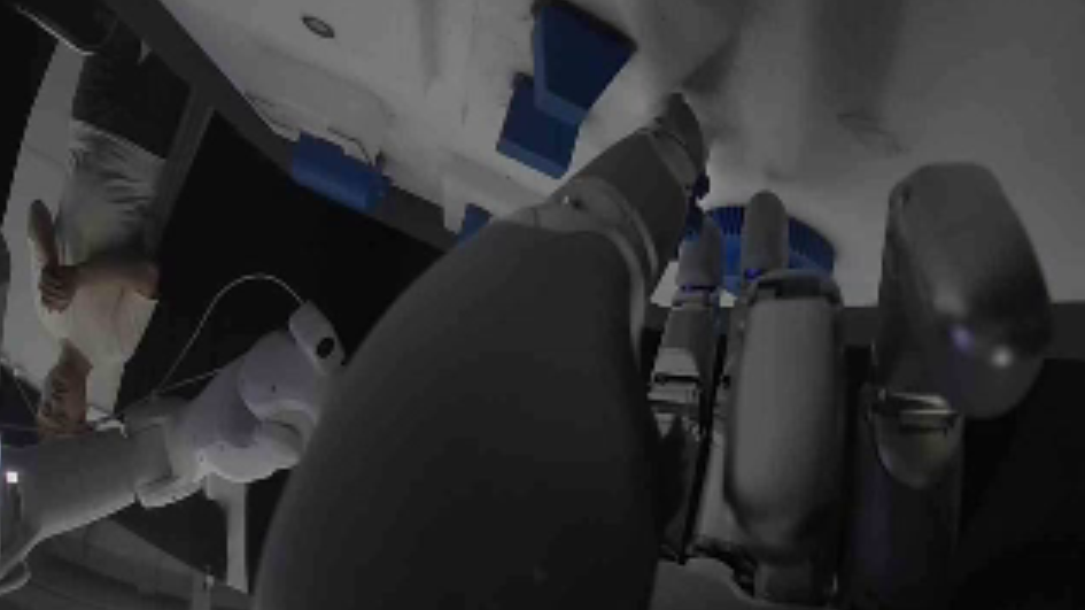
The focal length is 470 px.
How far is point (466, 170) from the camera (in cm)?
22.9
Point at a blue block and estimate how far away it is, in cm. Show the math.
Pixel: (528, 136)
Opposite edges: (507, 113), (573, 143)
Apparent size = sqrt((573 - 507)**2 + (143 - 113)**2) = 72 px
Actual size ~ 1.9 cm
Distance from the camera = focal length * actual size / apparent size = 470 * 1.9 / 72 = 12.4 cm
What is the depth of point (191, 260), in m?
1.191
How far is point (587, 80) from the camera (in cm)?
9.0
